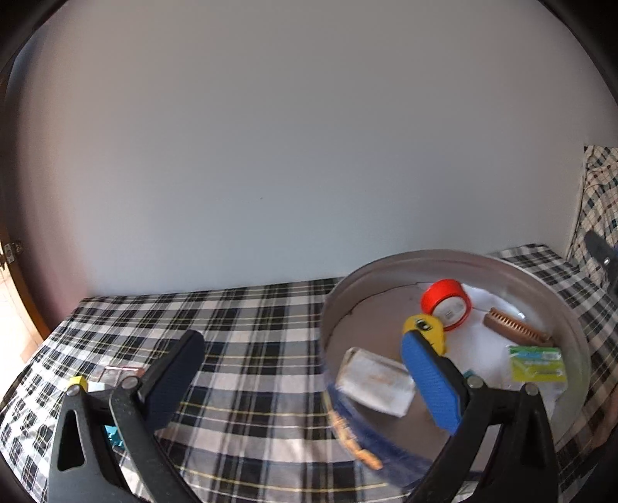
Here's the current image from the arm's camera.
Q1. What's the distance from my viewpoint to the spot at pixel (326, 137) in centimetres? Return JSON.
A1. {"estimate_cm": 29}

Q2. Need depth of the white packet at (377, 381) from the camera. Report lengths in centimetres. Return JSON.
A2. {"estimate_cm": 11}

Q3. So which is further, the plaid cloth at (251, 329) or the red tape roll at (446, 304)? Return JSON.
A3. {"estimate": "plaid cloth"}

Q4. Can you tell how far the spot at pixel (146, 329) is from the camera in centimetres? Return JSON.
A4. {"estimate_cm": 30}

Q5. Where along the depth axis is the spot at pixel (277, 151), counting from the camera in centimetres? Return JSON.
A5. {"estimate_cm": 30}

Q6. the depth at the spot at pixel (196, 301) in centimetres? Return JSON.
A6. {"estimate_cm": 36}

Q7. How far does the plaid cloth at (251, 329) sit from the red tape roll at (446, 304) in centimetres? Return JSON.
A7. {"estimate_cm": 23}

